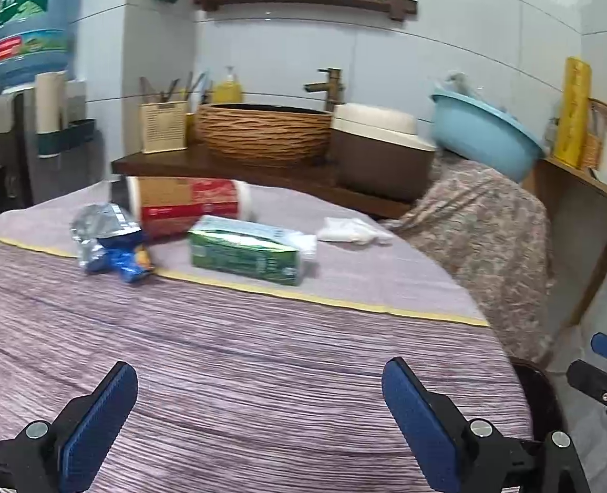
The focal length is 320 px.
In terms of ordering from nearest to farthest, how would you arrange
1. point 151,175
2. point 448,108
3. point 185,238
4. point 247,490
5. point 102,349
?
1. point 247,490
2. point 102,349
3. point 185,238
4. point 448,108
5. point 151,175

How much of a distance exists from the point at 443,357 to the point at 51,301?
390 millimetres

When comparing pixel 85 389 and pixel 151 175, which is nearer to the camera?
pixel 85 389

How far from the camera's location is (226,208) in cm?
40.2

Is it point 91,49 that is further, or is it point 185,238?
point 91,49

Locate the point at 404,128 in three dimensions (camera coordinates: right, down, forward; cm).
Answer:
(20.7, -23.8, 60.0)

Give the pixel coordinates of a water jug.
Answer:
(32, 30)

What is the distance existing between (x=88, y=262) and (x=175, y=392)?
18.7 cm

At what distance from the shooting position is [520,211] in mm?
608

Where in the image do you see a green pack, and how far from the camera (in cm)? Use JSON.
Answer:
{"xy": [245, 250], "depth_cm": 31.9}

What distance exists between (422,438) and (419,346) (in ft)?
0.721

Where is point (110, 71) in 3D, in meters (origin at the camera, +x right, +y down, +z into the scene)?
(-0.532, -0.525, 0.710)

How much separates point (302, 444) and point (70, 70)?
112.2cm

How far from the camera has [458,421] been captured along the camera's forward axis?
73 mm

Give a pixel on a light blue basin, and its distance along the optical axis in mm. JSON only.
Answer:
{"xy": [484, 130], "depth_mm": 629}

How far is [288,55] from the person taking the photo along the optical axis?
0.979 meters

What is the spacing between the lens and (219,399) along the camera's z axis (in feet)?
0.663

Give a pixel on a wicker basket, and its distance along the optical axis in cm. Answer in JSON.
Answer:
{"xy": [264, 135], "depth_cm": 70.6}

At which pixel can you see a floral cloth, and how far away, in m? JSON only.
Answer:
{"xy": [479, 235], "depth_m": 0.644}

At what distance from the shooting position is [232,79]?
1.006 metres

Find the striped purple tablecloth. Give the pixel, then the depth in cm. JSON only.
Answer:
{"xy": [205, 393], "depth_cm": 20.4}

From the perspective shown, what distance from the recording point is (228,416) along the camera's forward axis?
19.2 cm

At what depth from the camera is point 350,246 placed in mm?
436
